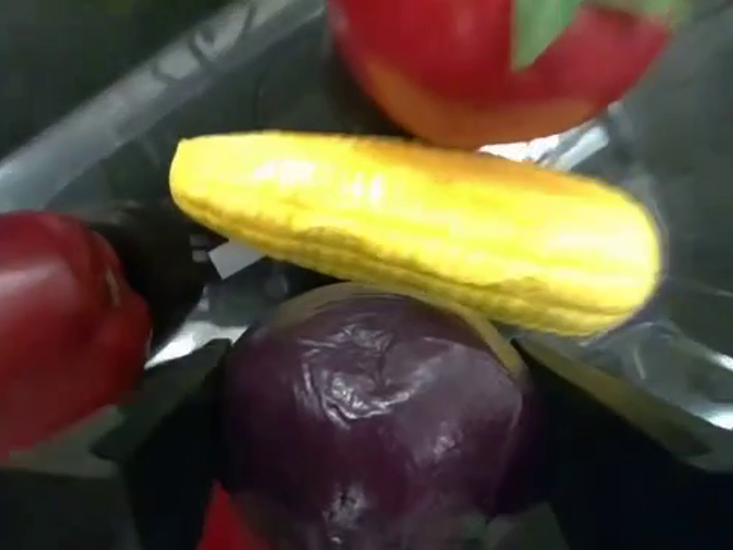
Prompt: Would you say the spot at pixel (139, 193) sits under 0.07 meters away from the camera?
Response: no

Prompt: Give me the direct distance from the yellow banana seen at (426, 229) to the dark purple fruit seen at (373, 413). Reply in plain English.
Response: Roughly 0.049 meters.

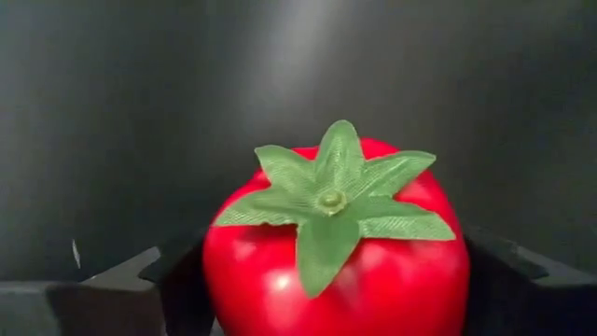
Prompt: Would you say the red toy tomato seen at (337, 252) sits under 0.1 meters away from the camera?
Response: yes

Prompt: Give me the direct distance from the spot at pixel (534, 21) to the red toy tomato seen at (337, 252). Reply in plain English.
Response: Roughly 0.227 meters.

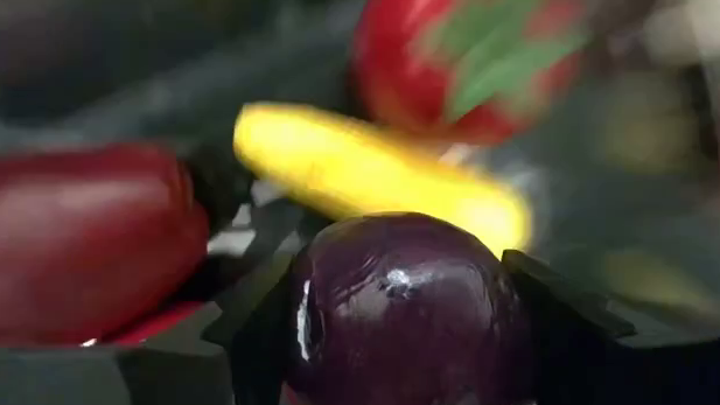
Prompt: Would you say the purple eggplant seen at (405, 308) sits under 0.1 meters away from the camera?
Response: yes

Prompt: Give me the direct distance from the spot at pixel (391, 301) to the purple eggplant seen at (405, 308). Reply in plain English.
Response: Roughly 0.003 meters.

